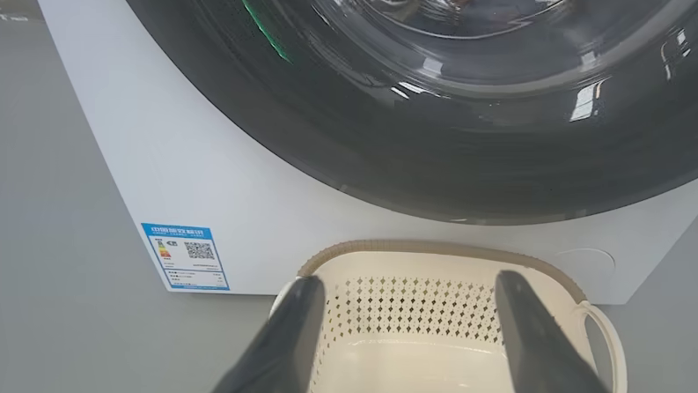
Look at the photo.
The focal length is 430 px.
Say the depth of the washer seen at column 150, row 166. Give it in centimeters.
About 41.3 centimeters.
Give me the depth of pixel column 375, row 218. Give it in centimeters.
Estimated at 43.4 centimeters.
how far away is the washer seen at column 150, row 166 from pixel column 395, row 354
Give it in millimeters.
Best guess: 322 millimeters.
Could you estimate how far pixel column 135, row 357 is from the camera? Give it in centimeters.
It's 49.9 centimeters away.
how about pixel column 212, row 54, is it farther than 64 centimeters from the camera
No.
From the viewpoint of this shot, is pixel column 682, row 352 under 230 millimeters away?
No.
